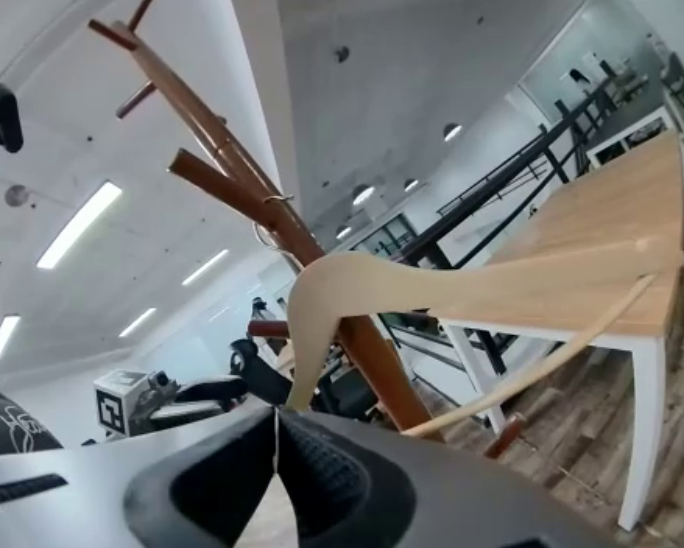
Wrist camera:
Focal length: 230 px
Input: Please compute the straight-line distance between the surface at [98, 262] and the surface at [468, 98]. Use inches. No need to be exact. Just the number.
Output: 300
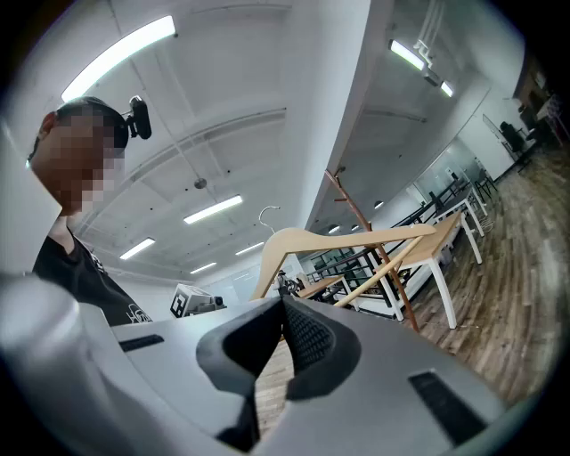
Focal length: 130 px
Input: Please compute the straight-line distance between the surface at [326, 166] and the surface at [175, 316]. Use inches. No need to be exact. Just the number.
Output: 74
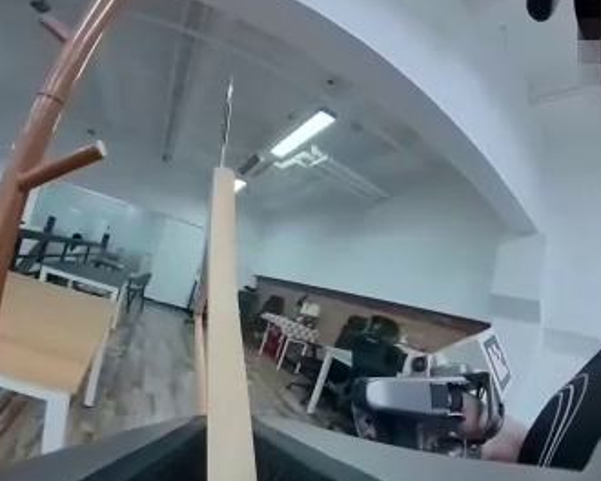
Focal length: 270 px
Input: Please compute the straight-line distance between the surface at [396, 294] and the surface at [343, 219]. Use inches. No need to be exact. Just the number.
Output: 61
